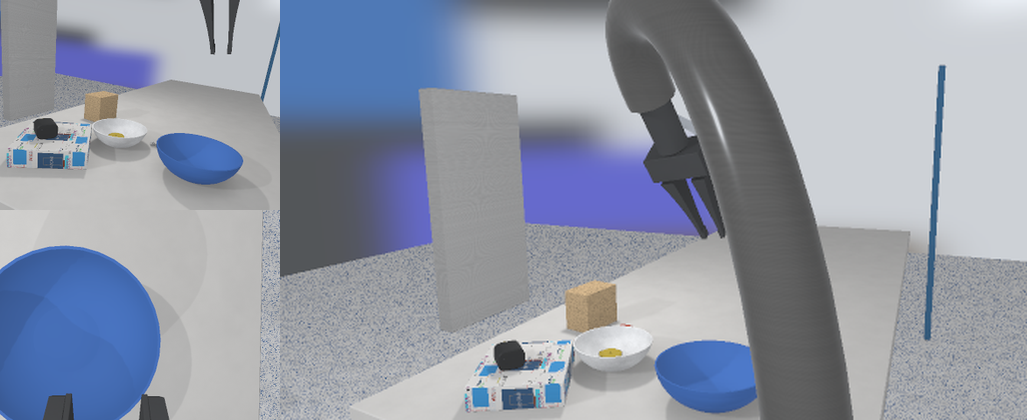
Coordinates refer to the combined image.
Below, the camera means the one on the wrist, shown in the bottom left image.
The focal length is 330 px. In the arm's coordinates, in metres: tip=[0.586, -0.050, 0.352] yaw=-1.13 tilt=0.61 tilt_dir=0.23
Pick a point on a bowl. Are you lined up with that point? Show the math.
Bowl: at (64, 338)
Spot straight below the gripper: (74, 345)
Error right in the picture ≈ -0.012 m
Error up in the picture ≈ 0.008 m
Picture right, in the arm's axes = (cos(yaw), sin(yaw)) = (cos(-1.13), sin(-1.13)) = (0.427, -0.904)
Picture up, in the arm's axes = (-sin(yaw), cos(yaw)) = (0.904, 0.427)
Move = error right × picture right + error up × picture up = -0.012 × (0.427, -0.904) + 0.008 × (0.904, 0.427) = (0.002, 0.014) m
Goal = tip + move = (0.586, -0.050) + (0.002, 0.014) = (0.588, -0.036) m
Length of the move = √(0.002² + 0.014²) = 0.014 m
Lined up (within 0.02 m)? 0.014 < 0.02, so yes
